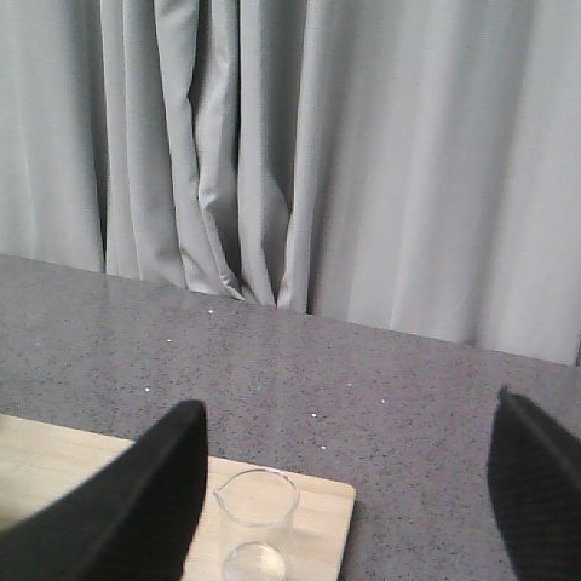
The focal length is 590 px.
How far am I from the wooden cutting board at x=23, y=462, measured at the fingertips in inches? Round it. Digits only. 17
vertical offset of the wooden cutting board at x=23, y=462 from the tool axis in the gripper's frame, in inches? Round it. down: 8
